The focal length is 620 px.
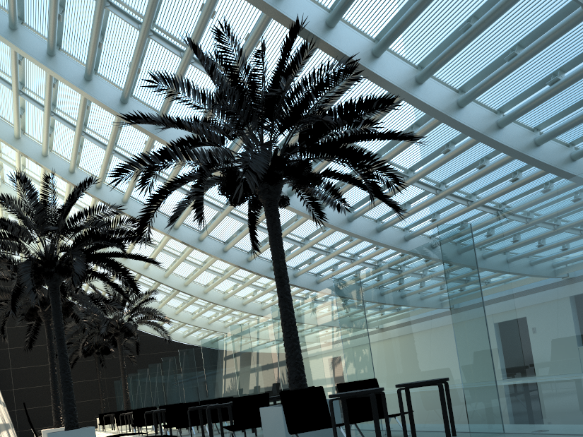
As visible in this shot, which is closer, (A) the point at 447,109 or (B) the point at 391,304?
(B) the point at 391,304

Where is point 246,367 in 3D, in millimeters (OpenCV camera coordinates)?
(-1110, 3654, 14933)

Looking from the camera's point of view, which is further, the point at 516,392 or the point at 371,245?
the point at 371,245

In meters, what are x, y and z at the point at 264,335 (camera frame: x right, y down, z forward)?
(-0.64, 2.73, 14.34)

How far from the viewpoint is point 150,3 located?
1278 centimetres

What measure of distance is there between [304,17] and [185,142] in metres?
2.91

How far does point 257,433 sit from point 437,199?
7229 millimetres

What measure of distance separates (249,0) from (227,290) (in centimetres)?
1857

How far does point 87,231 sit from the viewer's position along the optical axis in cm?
1448

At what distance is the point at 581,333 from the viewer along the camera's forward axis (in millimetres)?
6277

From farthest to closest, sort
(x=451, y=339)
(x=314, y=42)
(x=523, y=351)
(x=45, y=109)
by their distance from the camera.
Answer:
(x=45, y=109), (x=314, y=42), (x=451, y=339), (x=523, y=351)

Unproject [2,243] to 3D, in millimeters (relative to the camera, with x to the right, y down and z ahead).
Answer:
(-6189, 545, 13360)

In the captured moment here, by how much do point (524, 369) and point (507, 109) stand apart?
700 centimetres

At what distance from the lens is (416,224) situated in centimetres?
1825

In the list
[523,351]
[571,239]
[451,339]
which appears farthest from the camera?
[451,339]

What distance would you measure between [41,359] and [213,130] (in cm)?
3076

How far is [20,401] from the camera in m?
34.9

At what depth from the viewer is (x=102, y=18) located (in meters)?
13.9

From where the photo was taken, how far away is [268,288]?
84.3ft

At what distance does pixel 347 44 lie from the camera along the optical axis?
1160cm

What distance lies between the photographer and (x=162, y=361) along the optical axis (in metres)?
22.5

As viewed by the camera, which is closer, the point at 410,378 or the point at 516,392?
the point at 516,392

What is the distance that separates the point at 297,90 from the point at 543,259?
18.1 feet
